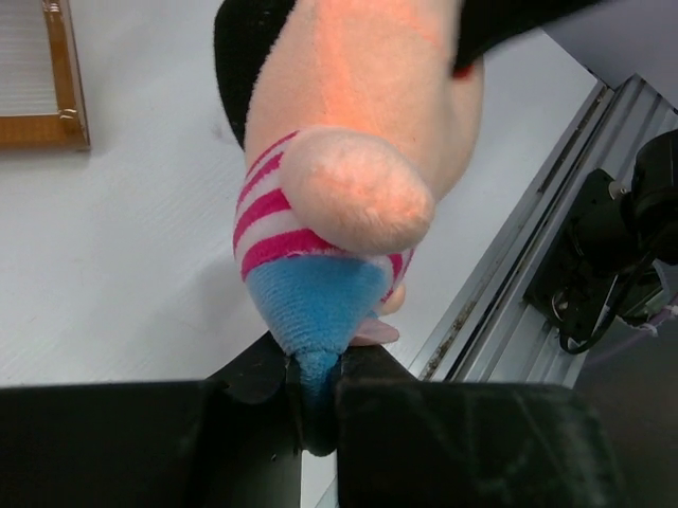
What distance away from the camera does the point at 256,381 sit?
7.6 centimetres

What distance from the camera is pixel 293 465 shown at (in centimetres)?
7.6

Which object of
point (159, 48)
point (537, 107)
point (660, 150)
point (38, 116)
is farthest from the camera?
point (537, 107)

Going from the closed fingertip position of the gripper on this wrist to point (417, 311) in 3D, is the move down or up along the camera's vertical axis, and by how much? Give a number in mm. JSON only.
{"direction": "down", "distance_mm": 26}

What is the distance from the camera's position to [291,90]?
0.367 ft

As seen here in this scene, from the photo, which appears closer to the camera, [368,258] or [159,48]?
[368,258]

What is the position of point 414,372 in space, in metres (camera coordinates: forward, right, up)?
(0.319, 0.056, -0.086)

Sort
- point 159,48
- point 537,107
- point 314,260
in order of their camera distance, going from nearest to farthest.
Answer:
1. point 314,260
2. point 159,48
3. point 537,107

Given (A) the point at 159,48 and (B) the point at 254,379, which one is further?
(A) the point at 159,48

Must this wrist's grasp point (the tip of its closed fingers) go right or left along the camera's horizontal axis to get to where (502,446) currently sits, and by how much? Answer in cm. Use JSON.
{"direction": "right", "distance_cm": 1.8}

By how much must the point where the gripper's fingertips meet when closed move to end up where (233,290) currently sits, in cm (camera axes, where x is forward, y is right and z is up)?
(14.7, -7.2, -0.6)

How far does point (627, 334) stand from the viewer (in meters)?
0.397

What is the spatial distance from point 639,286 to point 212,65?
46.3cm

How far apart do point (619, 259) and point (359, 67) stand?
1.175ft

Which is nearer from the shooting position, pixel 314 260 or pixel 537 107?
pixel 314 260

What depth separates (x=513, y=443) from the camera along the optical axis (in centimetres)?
3.1

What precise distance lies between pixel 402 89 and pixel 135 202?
0.804ft

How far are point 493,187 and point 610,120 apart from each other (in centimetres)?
22.5

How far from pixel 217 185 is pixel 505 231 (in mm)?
265

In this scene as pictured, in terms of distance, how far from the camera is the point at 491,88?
1.498 ft

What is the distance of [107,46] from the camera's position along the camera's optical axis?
330 mm

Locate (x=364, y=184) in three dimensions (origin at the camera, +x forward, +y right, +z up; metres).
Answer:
(0.093, 0.005, 0.017)

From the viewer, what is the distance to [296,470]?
7.9 cm

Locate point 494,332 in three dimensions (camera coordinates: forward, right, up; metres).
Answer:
(0.353, 0.130, -0.062)

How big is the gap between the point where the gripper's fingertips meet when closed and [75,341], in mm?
195

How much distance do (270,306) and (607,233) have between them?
14.51 inches

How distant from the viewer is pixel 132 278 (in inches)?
10.96
